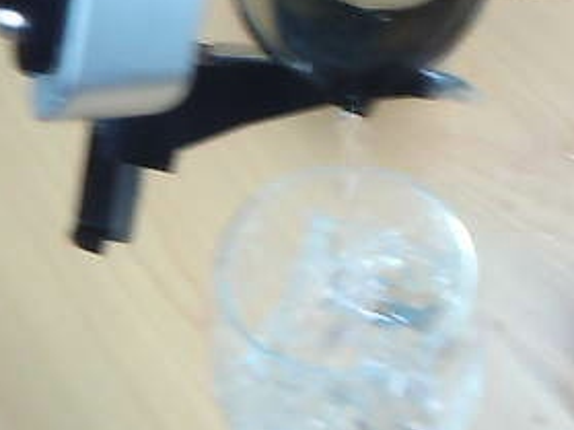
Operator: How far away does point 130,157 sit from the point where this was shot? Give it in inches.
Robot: about 9.0 in
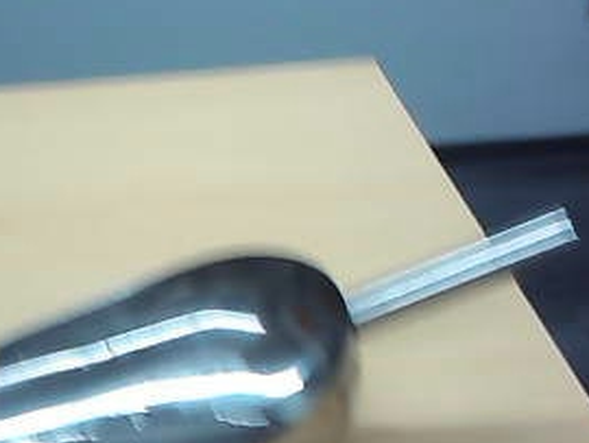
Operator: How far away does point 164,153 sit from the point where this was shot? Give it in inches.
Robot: about 25.6 in
